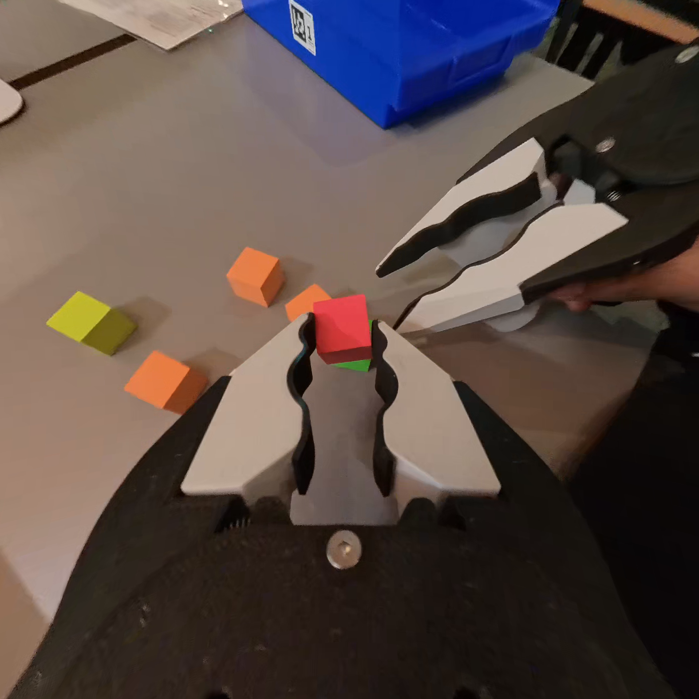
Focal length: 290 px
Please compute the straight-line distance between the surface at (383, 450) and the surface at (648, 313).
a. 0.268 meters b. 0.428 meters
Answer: a
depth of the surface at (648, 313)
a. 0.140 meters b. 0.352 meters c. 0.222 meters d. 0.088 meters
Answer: c
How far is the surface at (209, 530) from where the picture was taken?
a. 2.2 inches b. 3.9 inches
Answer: a
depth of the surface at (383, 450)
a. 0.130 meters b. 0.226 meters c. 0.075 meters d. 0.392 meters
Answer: c
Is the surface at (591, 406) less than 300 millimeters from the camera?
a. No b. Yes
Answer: b
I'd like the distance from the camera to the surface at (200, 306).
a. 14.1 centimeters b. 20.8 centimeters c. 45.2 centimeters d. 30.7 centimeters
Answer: b
